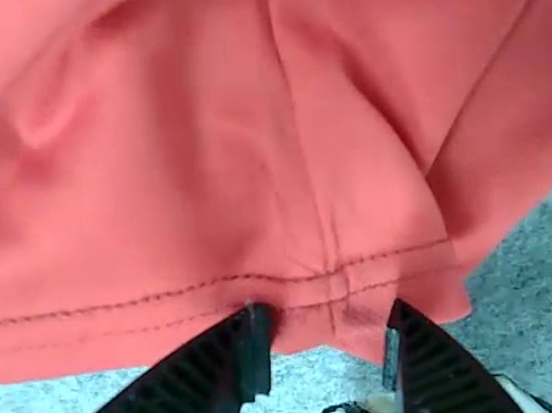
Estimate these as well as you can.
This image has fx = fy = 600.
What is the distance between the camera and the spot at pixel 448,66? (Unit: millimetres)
126
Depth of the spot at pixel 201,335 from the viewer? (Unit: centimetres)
11.7
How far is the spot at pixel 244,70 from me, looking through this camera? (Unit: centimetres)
12.6
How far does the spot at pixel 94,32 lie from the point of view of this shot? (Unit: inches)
4.7
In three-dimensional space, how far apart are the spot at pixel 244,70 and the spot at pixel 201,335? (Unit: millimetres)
55
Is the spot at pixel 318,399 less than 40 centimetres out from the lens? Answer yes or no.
Yes
